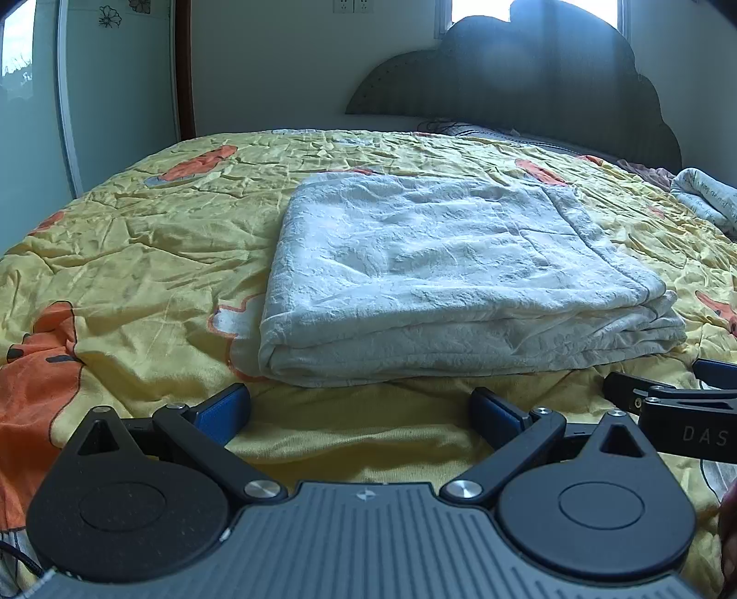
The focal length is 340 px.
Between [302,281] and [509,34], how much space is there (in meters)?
1.629

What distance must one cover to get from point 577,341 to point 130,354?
0.772 feet

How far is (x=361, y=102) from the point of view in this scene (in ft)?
4.150

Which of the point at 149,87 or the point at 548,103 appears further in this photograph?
the point at 548,103

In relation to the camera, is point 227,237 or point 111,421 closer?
point 111,421

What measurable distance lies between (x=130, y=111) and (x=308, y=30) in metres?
0.793

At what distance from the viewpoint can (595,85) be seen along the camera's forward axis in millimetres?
1138

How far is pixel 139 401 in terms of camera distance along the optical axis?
13.1 centimetres

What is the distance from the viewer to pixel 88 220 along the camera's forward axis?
30.1 cm

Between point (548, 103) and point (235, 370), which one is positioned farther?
point (548, 103)

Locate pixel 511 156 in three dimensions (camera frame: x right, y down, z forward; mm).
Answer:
(316, -335, 639)

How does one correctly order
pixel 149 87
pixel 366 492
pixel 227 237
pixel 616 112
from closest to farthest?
pixel 366 492 < pixel 227 237 < pixel 149 87 < pixel 616 112

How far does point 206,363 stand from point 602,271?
26.2 cm

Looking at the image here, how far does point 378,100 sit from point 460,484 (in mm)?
1519

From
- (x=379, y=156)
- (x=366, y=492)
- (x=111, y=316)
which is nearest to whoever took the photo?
(x=366, y=492)

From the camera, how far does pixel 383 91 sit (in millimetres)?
1237

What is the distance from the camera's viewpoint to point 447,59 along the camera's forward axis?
1140mm

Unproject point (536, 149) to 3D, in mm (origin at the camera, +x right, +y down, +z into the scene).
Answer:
(435, -414, 726)

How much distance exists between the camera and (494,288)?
0.519 ft

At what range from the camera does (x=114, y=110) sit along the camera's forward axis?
29.95 inches

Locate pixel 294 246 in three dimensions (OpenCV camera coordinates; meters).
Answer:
(-0.042, -0.039, 0.199)

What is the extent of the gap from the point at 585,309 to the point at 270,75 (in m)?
1.540

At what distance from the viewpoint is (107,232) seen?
0.276 metres
